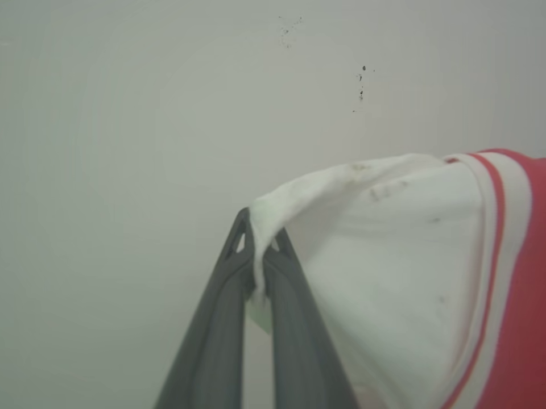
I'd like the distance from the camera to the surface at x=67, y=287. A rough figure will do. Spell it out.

thirty-five centimetres

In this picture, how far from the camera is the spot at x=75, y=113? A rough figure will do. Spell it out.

thirty-one centimetres

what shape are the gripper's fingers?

they're long and taper to narrow tips.

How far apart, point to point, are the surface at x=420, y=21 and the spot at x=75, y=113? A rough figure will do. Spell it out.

forty centimetres

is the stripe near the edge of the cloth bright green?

no, it's red

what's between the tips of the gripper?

a pinched bit of the cloth is between the gripper's tips.

